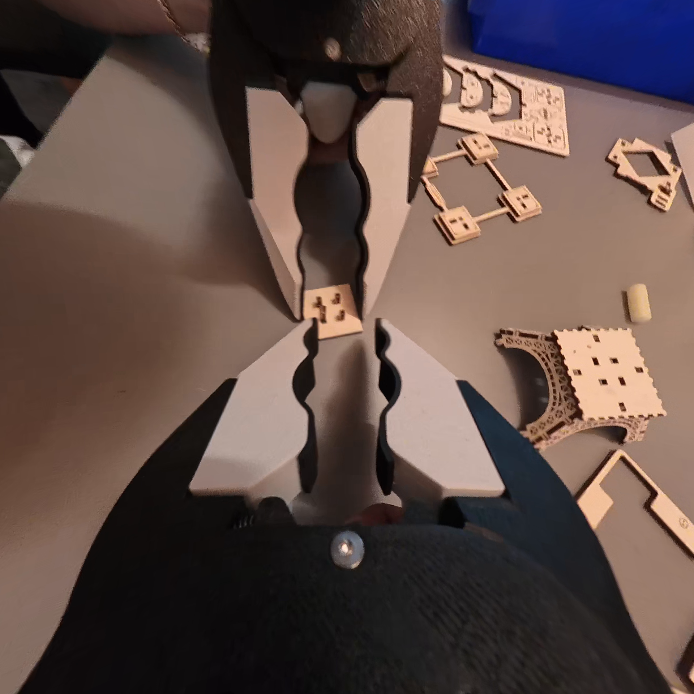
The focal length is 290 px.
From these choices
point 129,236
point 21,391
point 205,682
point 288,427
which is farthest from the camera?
point 129,236

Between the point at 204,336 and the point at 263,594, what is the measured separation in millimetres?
142

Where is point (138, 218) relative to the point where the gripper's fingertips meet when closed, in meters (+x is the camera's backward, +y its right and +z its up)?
(-0.029, -0.130, 0.065)

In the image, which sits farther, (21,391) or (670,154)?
(670,154)

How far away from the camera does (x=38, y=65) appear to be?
266 millimetres

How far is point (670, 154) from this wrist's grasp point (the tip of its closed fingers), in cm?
35.5

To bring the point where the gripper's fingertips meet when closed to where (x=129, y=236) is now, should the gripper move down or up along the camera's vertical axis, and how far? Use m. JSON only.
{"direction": "up", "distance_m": 0.053}

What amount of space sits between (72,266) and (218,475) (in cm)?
18.0

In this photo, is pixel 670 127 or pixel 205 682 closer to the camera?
pixel 205 682

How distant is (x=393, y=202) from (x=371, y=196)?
0.01 m

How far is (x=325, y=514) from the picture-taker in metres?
0.14

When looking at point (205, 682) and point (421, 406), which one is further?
point (421, 406)

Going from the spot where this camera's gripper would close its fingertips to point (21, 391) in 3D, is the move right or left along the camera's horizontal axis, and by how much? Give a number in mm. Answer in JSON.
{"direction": "left", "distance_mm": 159}

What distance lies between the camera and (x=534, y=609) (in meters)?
0.04

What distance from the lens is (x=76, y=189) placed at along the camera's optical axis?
0.18 metres

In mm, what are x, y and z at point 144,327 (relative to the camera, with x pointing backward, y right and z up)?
(-160, -111, 11)

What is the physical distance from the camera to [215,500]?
6.1 centimetres

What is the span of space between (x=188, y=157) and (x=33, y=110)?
1395 millimetres

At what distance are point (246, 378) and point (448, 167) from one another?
231mm

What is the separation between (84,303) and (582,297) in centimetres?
31.1

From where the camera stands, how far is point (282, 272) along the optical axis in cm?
15.3

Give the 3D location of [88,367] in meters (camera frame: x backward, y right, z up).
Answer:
(-0.150, -0.133, -0.011)

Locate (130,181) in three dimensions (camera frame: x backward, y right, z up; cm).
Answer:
(-18.9, -14.1, 10.7)

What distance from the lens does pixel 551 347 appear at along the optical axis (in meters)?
0.16

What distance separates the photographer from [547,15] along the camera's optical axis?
9.77 inches

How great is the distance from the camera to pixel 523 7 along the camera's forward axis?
24.5 cm

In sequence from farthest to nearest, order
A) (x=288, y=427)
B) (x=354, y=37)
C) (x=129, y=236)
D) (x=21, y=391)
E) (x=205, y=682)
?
(x=129, y=236), (x=21, y=391), (x=354, y=37), (x=288, y=427), (x=205, y=682)
